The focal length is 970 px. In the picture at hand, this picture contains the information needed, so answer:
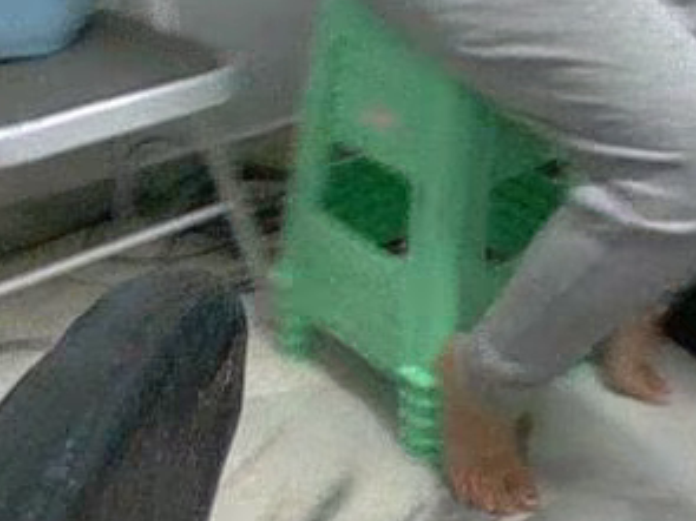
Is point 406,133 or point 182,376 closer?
point 182,376

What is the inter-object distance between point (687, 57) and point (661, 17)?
0.138 feet

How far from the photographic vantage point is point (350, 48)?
1031 mm

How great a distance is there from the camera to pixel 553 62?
2.614 ft

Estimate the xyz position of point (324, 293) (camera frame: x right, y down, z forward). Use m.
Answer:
(-0.026, 0.041, 1.175)

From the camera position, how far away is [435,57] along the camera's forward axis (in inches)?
35.17

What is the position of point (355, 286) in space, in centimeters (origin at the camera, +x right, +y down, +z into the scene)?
(1.0, 3.1, 112.8)

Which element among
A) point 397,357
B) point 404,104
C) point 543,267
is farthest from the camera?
point 397,357

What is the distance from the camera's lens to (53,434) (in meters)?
0.07

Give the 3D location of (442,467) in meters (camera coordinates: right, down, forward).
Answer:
(0.107, 0.237, 1.083)

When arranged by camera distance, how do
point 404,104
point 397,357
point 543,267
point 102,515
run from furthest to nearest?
1. point 397,357
2. point 404,104
3. point 543,267
4. point 102,515

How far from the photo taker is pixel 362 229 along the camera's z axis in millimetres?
1123

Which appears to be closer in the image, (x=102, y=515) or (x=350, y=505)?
(x=102, y=515)

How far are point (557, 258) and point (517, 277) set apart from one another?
65 millimetres

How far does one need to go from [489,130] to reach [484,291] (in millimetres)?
190

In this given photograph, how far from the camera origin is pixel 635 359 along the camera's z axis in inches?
47.24

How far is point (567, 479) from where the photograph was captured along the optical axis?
109.6cm

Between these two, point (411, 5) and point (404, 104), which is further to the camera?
point (404, 104)

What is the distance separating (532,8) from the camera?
80.2 cm

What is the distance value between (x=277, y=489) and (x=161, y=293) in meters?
1.03

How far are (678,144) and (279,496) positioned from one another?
593 millimetres

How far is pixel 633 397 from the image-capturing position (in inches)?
47.77
